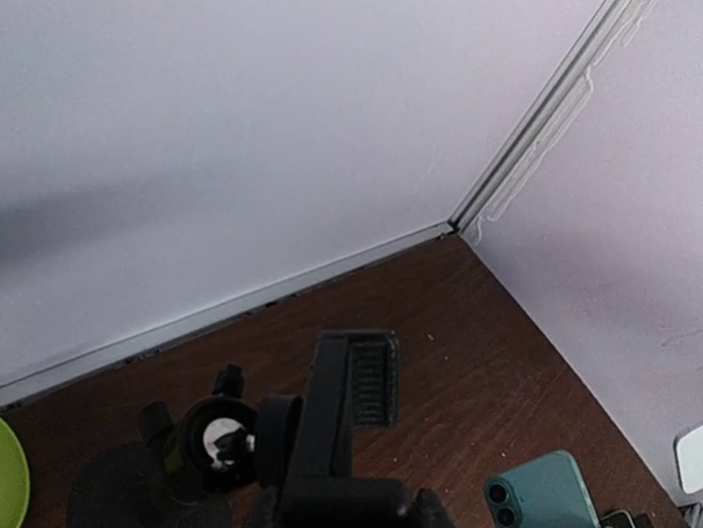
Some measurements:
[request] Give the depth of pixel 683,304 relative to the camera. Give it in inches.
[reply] The estimated depth of pixel 683,304 from the camera is 23.2 in.
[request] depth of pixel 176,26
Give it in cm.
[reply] The distance from the camera to pixel 176,26 is 23.7 cm.
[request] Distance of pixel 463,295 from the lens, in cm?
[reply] Seen from the camera, pixel 463,295 lies at a depth of 69.4 cm.
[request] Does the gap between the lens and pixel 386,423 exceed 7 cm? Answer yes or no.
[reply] Yes.
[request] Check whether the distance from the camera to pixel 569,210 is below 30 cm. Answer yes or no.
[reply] No.
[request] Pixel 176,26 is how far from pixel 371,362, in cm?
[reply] The Euclidean distance from pixel 371,362 to pixel 176,26 measures 22.9 cm.
